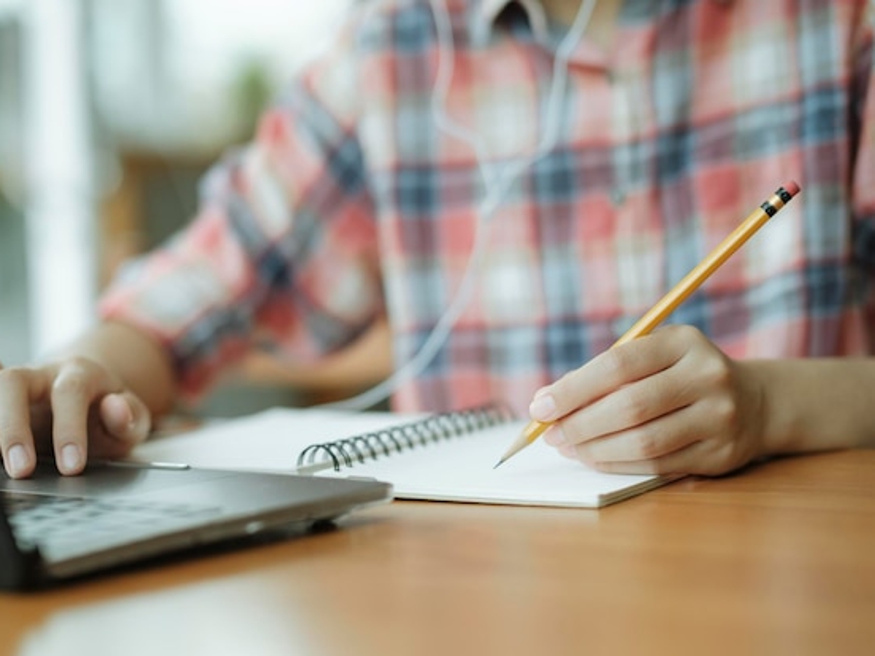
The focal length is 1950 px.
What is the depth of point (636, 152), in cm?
128.0
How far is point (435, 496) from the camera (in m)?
0.854
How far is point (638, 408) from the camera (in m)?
0.873
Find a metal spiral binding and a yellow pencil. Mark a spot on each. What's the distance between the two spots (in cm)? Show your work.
Metal spiral binding: at (403, 436), depth ≈ 96.8 cm
Yellow pencil: at (679, 292), depth ≈ 89.2 cm
Gap across the image ≈ 14.3 cm
Depth gap = 96.8 − 89.2 = 7.6 cm
Straight-line distance = √(gap across the image² + depth gap²) = √(14.3² + 7.6²) = 16.2 cm
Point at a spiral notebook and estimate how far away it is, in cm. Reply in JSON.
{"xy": [403, 455], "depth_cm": 95.0}
